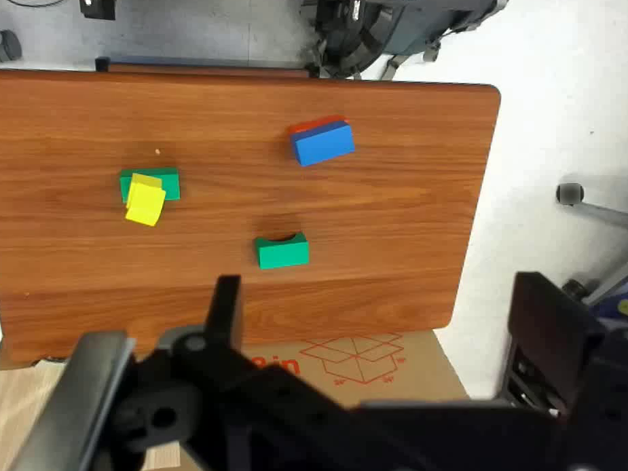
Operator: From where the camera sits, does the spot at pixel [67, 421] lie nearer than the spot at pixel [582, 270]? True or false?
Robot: true
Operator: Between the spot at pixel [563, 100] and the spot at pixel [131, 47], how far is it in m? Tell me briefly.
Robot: About 1.208 m.
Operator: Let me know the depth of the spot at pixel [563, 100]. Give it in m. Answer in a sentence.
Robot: That's 1.489 m.
